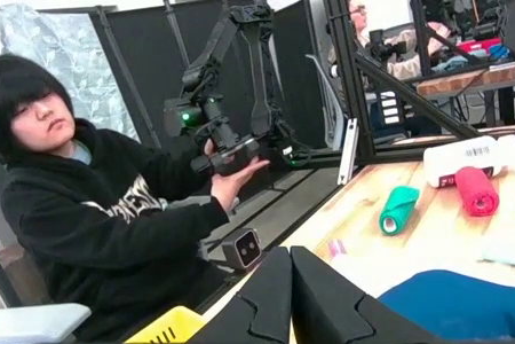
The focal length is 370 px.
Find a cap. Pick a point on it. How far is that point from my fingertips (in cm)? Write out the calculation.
Where the fingertips would meet: at (296, 268), depth: about 10.9 cm
Cap: at (509, 143), depth: about 57.7 cm
Forward = object depth - fingertip depth = 57.7 - 10.9 = 46.8 cm
Right of the fingertips: about 38.2 cm
Down from the fingertips: about -11.4 cm
Straight-line distance = sqrt(forward^2 + right^2 + down^2) = sqrt(46.8^2 + 38.2^2 + (-11.4)^2) = 61.5 cm
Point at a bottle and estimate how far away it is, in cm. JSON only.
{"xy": [482, 153], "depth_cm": 58.3}
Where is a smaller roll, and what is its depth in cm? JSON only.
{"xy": [480, 195], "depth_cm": 50.3}
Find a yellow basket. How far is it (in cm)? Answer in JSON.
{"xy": [179, 322], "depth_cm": 37.1}
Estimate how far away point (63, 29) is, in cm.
214.5
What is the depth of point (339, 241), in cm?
52.3
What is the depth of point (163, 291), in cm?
74.4
